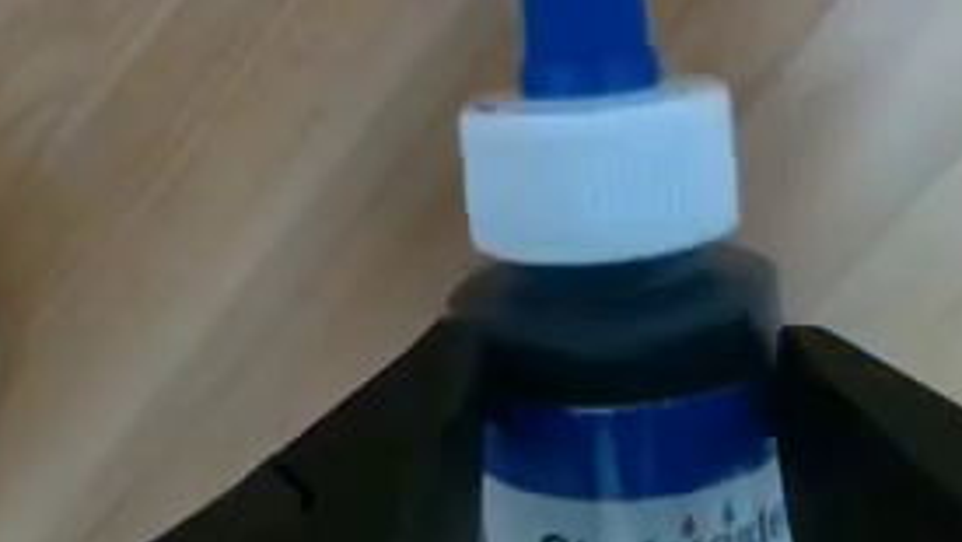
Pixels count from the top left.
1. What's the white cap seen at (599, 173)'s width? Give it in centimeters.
1.4 centimeters
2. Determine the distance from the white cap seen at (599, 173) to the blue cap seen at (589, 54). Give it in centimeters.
1.2 centimeters
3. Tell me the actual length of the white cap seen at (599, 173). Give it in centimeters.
2.5 centimeters
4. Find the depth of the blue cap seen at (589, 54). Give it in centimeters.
10.5 centimeters
